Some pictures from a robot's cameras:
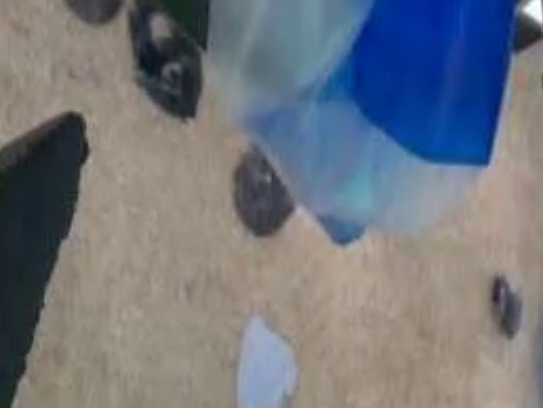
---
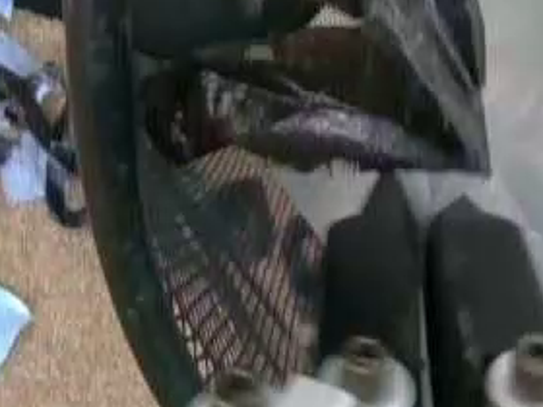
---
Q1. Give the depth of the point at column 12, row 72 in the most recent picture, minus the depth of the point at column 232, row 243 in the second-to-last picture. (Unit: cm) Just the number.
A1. -8.2

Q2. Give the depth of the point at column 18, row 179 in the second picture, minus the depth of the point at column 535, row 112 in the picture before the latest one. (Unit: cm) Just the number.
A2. -40.8

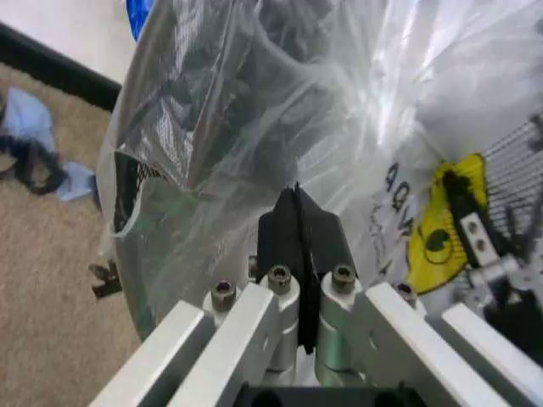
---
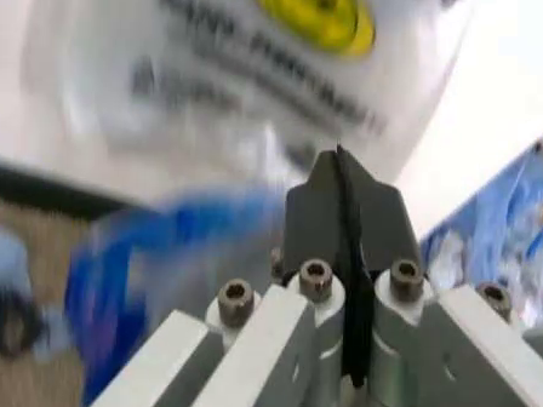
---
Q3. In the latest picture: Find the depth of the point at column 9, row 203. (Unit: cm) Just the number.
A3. 48.7

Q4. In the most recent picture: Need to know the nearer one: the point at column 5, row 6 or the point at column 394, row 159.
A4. point at column 5, row 6

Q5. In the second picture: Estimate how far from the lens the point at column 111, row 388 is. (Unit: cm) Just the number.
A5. 43.8

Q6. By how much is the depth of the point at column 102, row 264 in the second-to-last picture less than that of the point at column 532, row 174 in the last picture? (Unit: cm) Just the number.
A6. 63.4

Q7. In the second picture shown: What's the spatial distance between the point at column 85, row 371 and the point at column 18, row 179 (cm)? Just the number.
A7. 11.2

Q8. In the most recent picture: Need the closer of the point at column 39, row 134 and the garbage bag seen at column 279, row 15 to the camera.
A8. garbage bag seen at column 279, row 15

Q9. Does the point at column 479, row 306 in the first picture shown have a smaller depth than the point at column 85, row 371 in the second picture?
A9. no

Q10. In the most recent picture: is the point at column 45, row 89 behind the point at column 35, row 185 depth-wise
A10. no

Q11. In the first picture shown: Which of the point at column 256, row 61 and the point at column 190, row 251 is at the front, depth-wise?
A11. point at column 256, row 61

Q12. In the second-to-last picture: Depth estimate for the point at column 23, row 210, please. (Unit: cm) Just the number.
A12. 34.1

